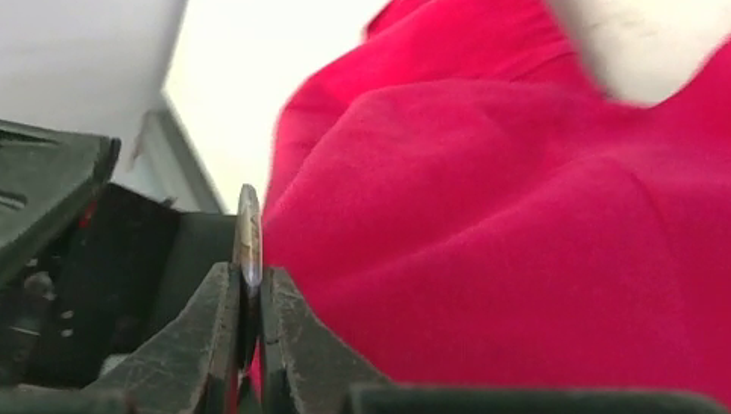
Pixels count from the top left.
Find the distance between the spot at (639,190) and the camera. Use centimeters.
It's about 21.1 cm away.

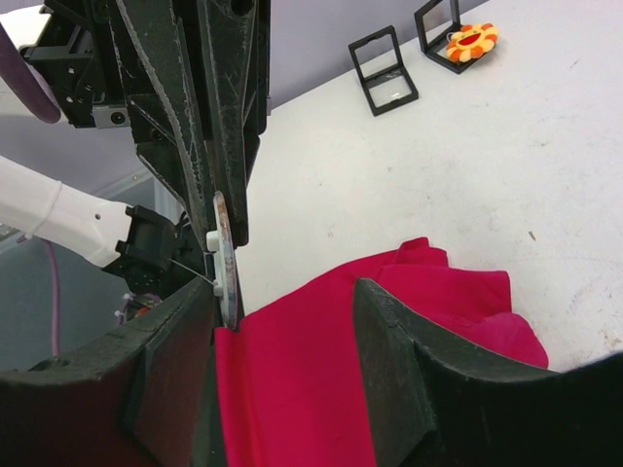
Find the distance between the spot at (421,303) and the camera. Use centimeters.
It's about 43.3 cm away.

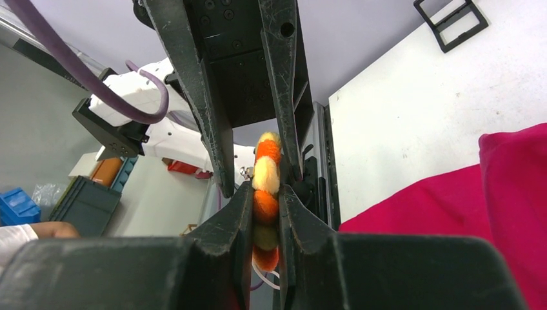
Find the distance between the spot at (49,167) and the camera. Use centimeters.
It's about 221.2 cm away.

